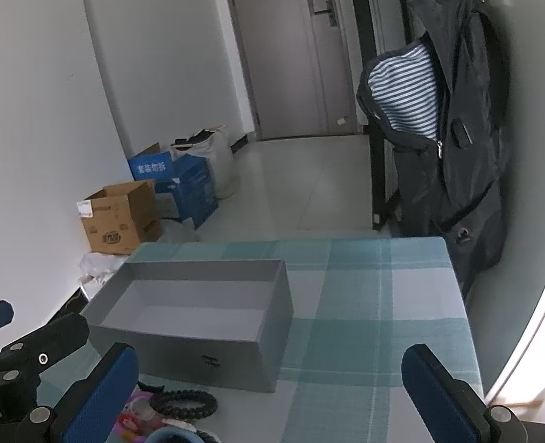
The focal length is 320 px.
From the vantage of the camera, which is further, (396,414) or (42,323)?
(42,323)

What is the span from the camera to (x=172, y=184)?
4.294 feet

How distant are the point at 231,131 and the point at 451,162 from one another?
7.111 ft

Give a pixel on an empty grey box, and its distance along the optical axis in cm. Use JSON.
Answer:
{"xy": [192, 309], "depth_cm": 31.9}

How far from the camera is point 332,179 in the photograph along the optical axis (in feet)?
5.416

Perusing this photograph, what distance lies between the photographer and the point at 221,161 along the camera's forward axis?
1594 mm

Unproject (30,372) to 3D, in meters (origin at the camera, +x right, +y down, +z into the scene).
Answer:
(-0.099, 0.058, 0.089)

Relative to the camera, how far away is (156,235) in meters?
1.106

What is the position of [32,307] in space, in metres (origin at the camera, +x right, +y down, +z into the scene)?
(-0.842, 0.274, 0.839)

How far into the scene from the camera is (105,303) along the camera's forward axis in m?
0.280

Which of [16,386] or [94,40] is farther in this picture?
[94,40]

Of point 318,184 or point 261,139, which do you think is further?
point 261,139

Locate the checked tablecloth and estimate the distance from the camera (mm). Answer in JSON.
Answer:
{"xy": [366, 360], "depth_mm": 229}

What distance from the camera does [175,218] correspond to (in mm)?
1397

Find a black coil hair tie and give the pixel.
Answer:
(184, 402)

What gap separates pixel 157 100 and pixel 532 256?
170.9cm

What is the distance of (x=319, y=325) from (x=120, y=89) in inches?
57.24

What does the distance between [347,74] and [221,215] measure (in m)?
1.498

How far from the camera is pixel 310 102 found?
235.3cm

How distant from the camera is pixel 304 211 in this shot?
1386 millimetres
